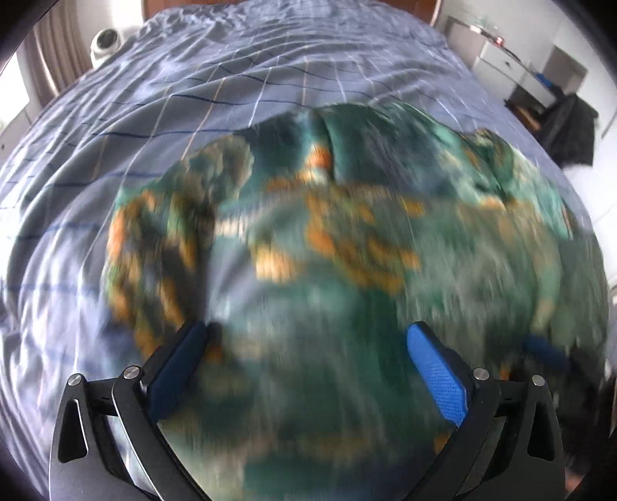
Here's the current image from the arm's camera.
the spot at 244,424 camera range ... 3.0 in
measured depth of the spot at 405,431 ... 3.1 in
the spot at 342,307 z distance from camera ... 3.9 in
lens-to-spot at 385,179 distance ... 5.7 in
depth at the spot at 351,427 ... 3.1 in
